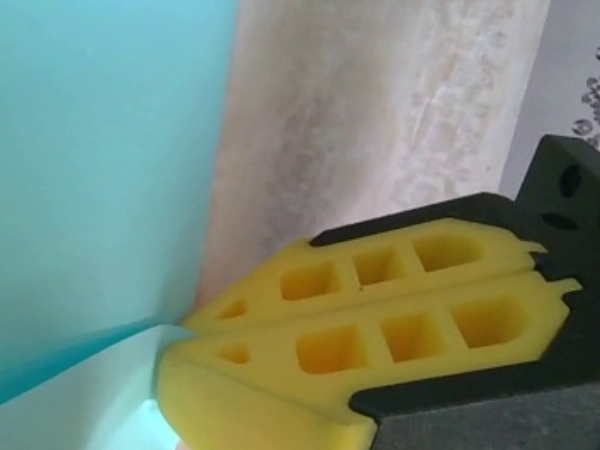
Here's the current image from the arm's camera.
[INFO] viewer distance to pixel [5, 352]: 7.8 centimeters
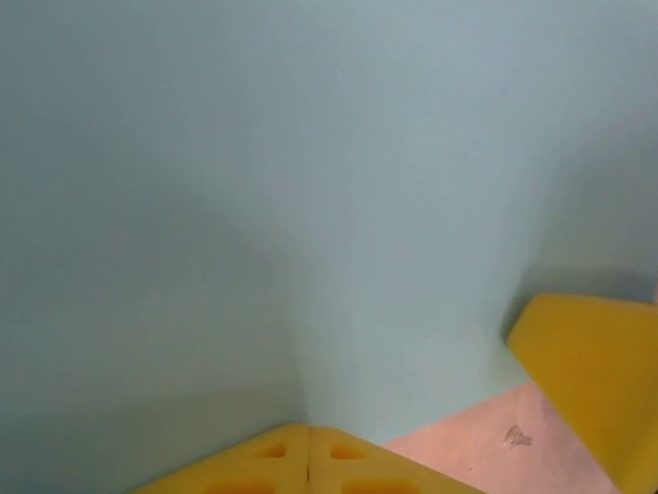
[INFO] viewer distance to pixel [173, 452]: 7.7 centimeters
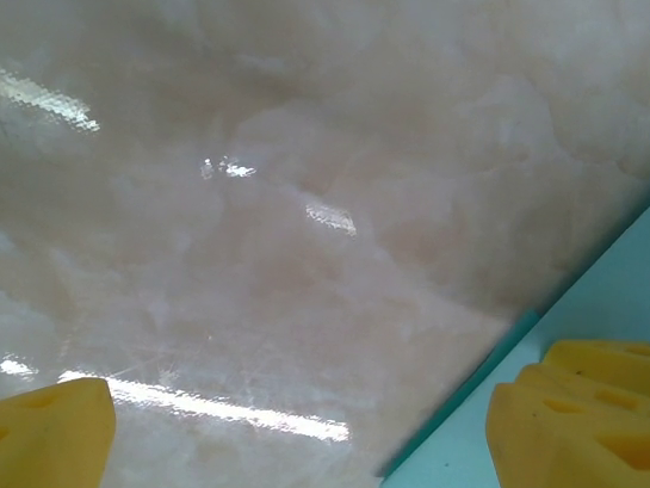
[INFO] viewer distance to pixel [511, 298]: 18.6 centimeters
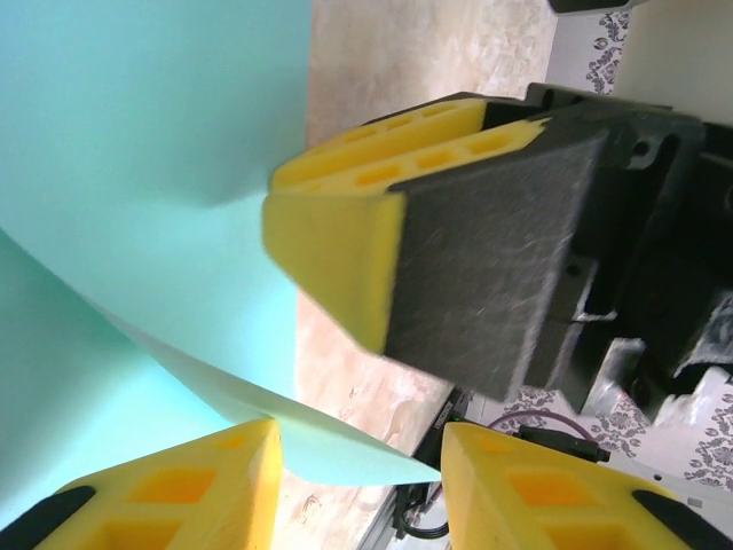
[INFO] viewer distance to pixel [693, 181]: 8.3 centimeters
